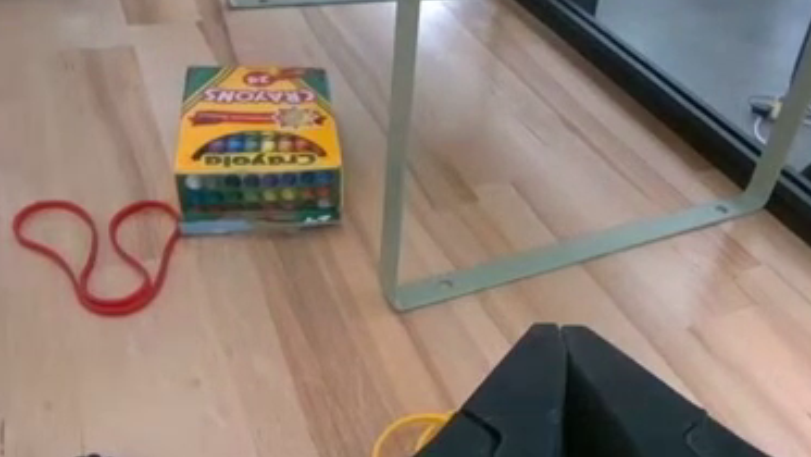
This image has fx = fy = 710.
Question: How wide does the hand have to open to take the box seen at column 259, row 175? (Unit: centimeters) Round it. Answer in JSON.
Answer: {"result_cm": 7}

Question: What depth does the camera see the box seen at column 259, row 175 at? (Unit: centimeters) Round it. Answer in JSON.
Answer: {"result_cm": 32}

